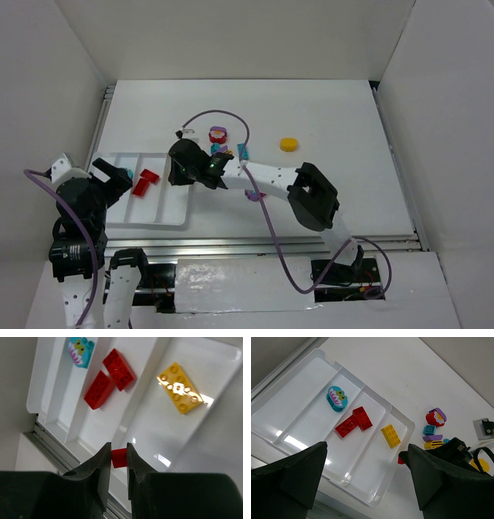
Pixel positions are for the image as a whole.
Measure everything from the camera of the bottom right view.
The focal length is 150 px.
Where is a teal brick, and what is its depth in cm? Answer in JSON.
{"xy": [337, 397], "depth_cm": 38.3}
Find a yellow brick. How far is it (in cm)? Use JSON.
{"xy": [390, 435], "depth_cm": 43.7}
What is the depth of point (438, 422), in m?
0.517
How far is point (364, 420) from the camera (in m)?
0.413
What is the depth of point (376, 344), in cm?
52.8
